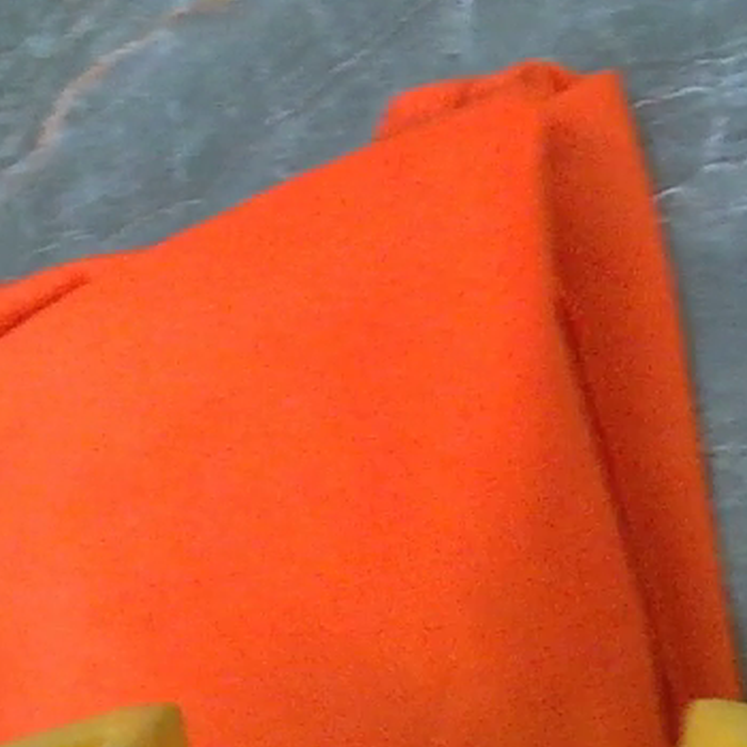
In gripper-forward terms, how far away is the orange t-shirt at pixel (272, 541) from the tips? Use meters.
Looking down the gripper's axis, the fingertips are behind the orange t-shirt at pixel (272, 541) by 0.050 m.
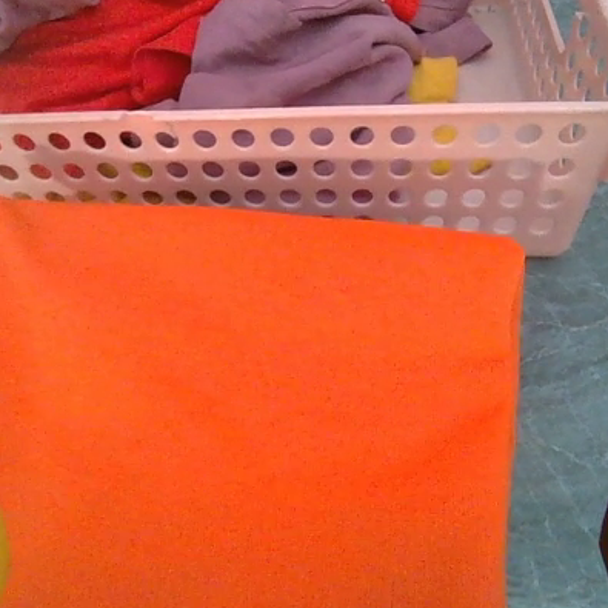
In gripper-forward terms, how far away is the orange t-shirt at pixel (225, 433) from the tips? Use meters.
Looking down the gripper's axis, the fingertips are behind the orange t-shirt at pixel (225, 433) by 0.061 m.
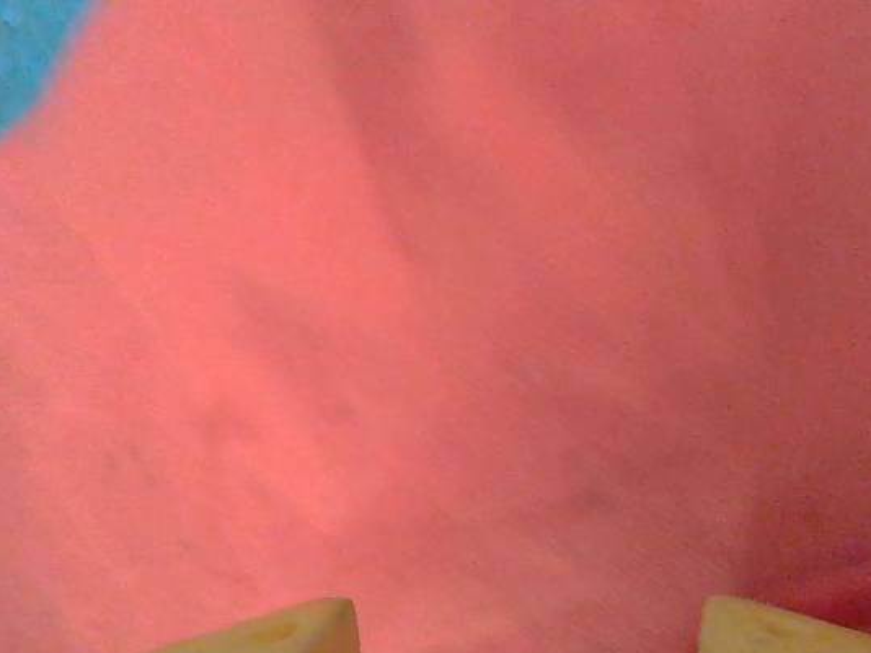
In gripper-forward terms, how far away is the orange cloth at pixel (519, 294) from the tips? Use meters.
Looking down the gripper's axis, the fingertips are behind the orange cloth at pixel (519, 294) by 0.039 m.
